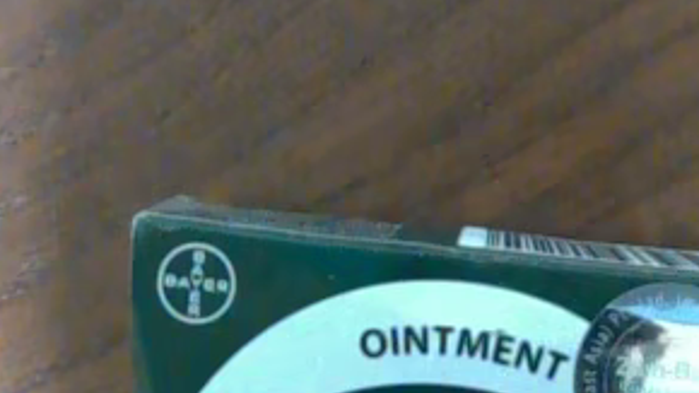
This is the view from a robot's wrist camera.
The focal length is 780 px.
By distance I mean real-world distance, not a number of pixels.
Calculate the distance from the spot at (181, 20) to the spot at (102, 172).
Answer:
2.2cm
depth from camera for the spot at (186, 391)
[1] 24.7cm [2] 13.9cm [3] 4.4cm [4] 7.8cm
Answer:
4
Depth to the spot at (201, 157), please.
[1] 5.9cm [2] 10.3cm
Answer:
2
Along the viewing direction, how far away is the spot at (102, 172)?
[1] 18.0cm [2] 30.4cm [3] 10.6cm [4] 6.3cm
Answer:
3
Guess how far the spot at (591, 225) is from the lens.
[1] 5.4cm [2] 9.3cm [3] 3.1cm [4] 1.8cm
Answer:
2
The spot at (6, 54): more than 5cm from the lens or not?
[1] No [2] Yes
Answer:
2
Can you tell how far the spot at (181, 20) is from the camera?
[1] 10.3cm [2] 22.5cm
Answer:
1
